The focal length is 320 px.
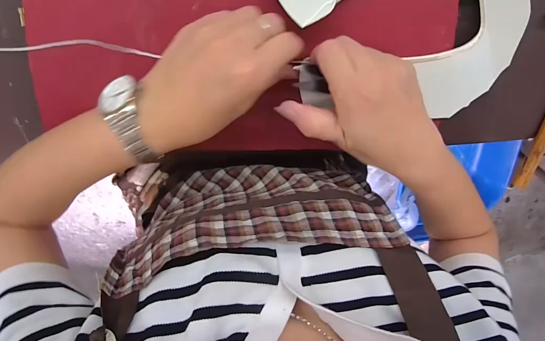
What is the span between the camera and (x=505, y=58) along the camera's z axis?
25.6 cm

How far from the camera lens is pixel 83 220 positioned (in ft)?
3.947

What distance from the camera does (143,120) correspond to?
7.75 inches

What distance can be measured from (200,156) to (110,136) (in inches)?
7.65

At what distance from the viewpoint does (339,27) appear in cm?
22.6

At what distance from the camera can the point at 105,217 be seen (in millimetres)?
1219

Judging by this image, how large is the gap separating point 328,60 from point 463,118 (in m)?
0.171

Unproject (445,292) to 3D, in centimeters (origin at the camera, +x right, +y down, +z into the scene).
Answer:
(13.0, 9.8, 21.0)

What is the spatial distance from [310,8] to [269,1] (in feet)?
0.103

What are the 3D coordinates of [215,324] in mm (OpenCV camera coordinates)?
(-36, 98, 185)

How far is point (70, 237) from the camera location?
126.4 centimetres

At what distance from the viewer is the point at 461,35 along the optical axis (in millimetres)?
245

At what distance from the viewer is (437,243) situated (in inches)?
13.62

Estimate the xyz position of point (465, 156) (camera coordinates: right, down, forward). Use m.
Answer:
(0.756, -0.036, 1.107)

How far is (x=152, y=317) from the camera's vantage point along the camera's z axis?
0.608 ft

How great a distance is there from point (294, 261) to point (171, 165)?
0.777 ft

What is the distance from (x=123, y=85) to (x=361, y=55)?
169mm
